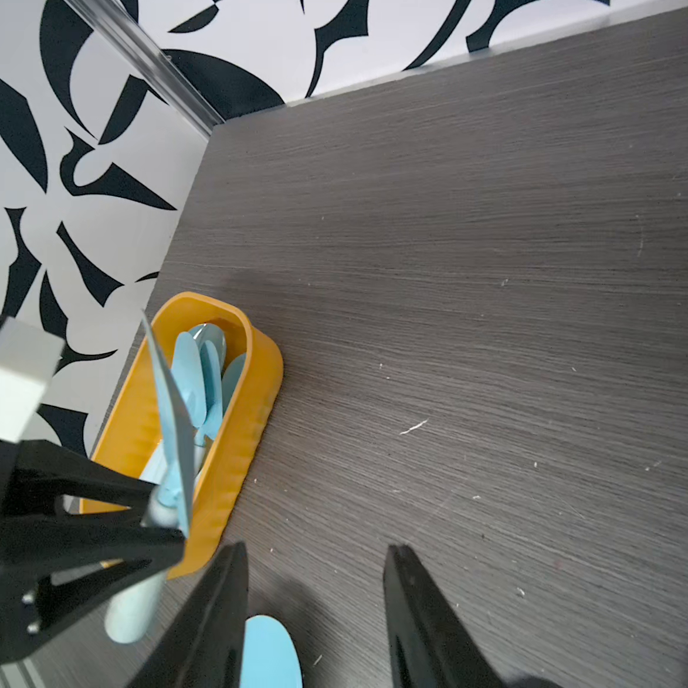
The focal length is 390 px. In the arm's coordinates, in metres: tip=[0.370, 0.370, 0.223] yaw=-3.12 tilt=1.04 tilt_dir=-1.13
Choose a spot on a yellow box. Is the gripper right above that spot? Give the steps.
Yellow box: at (129, 440)
Where the gripper would land: (507, 550)
Offset right in the image ≈ -0.349 m
Offset up in the image ≈ 0.094 m
Image right, in the arm's axes = (cos(yaw), sin(yaw)) = (cos(-3.12), sin(-3.12)) = (-1.000, -0.022)
Image up, in the arm's axes = (-sin(yaw), cos(yaw)) = (0.022, -1.000)
Move = offset right × image right + offset up × image up = -0.349 × (-1.000, -0.022) + 0.094 × (0.022, -1.000) = (0.351, -0.086) m
Goal = tip + move = (0.370, 0.370) + (0.351, -0.086) = (0.721, 0.284) m
Distance to move = √(0.351² + (-0.086)²) = 0.361 m
Lined up (within 0.02 m)? 0.361 ≥ 0.02, so no
